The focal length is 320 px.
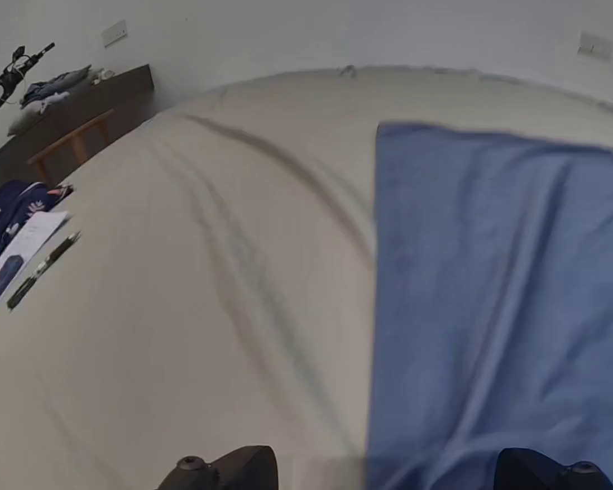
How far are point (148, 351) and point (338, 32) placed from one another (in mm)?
1332

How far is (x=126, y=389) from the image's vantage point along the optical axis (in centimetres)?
17.9

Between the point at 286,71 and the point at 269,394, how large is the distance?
4.566 feet

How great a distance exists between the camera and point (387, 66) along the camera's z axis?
3.777 ft

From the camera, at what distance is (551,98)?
2.427 ft

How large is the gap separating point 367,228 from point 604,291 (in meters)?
0.192

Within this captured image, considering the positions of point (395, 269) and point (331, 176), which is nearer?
point (395, 269)

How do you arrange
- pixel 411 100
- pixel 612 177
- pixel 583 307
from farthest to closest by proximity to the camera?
pixel 411 100
pixel 612 177
pixel 583 307

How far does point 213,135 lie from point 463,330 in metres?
0.573

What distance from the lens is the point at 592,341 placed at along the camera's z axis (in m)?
0.133

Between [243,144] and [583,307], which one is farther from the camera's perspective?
[243,144]

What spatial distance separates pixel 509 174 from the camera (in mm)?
302

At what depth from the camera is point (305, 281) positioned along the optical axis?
21.7 cm

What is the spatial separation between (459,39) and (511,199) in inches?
45.47

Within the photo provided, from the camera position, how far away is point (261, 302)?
20.9cm

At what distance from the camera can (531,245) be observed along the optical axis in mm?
203

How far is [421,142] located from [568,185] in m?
0.194

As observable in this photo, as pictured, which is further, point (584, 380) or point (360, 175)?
point (360, 175)

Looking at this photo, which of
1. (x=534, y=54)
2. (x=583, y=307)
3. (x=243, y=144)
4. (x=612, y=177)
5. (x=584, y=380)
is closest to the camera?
(x=584, y=380)

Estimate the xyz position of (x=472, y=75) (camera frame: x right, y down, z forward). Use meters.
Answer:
(0.559, -0.666, 0.986)

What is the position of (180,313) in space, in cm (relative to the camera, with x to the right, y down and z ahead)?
(-9.3, 4.5, 22.1)

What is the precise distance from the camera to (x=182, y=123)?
0.795 metres

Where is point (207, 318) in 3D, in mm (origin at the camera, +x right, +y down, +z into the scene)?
(-69, 47, 210)
